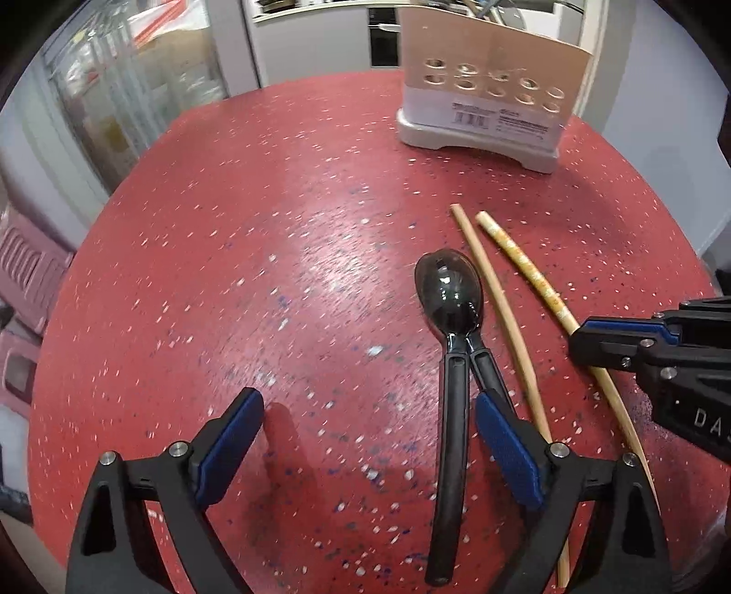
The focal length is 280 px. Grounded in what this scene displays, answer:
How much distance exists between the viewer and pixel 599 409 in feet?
0.333

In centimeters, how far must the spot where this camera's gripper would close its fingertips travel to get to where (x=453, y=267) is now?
7.0

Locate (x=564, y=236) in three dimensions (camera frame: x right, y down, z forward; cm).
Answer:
(13.4, -5.2, 15.5)

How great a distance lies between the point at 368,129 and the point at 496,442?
26.9cm

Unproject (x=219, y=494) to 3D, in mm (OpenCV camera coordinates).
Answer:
(-45, 54, 63)

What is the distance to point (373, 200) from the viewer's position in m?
0.174

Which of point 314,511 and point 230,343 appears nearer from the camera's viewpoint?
point 314,511

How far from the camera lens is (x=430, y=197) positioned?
174 millimetres

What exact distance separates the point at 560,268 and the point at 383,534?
169mm

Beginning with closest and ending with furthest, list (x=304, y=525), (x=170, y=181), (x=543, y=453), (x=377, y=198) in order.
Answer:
1. (x=543, y=453)
2. (x=304, y=525)
3. (x=377, y=198)
4. (x=170, y=181)

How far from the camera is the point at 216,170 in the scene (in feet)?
0.712

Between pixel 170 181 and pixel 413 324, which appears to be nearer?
pixel 413 324

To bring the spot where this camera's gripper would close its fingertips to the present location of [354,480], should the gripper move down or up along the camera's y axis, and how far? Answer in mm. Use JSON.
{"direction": "down", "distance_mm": 33}

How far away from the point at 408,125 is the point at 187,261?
7.76 inches

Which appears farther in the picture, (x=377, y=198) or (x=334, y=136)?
(x=334, y=136)

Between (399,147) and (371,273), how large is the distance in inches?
5.40

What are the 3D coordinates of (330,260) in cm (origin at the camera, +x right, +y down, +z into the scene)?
(-2.1, -2.8, 15.1)

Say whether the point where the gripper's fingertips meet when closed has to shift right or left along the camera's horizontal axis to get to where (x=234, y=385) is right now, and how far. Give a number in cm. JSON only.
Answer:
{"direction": "left", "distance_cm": 6.4}

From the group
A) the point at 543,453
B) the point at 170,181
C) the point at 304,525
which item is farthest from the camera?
the point at 170,181

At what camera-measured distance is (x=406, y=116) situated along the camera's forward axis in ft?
0.621

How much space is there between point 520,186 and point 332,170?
0.480ft

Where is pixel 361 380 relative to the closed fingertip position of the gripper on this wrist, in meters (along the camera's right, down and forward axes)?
(-0.003, -0.005, -0.011)

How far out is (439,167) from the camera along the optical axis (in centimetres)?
19.2

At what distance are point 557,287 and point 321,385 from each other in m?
0.138

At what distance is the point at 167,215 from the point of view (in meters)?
0.191

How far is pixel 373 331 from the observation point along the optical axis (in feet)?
0.427

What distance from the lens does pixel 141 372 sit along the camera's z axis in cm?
12.4
